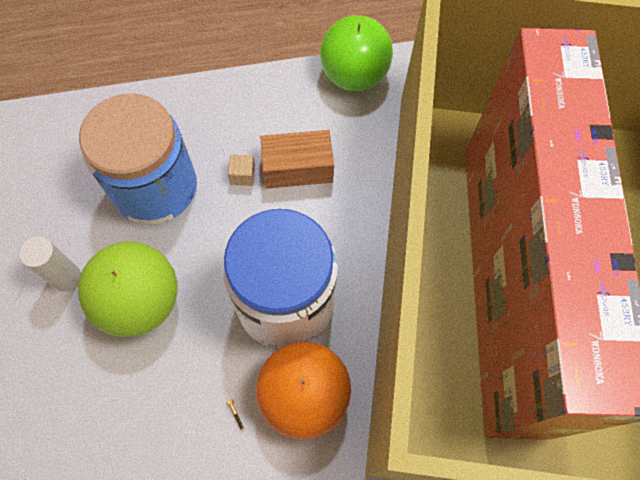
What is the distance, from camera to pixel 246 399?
537 mm

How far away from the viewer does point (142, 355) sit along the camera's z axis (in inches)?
21.66

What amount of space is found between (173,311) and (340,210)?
0.612 feet

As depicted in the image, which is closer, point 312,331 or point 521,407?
point 521,407

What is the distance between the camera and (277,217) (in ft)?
1.537

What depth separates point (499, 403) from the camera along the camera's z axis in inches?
19.02

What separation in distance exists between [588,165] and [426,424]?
0.254 m

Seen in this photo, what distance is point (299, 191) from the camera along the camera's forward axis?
61.3 centimetres

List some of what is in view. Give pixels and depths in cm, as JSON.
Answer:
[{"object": "jar", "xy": [138, 158], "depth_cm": 50.5}, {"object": "block", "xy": [241, 170], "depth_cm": 59.5}]

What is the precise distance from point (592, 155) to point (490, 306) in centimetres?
15.7

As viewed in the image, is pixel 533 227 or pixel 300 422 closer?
pixel 533 227

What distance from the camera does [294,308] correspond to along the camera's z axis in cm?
44.3

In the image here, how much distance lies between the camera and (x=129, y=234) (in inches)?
23.38

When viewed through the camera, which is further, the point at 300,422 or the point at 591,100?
the point at 300,422

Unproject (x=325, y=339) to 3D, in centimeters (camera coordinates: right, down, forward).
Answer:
(0.5, 9.0, 55.7)

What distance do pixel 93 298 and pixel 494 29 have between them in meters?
0.407

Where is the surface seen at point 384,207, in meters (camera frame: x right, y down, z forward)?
(0.064, -0.032, 0.607)

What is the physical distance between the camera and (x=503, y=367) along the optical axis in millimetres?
476
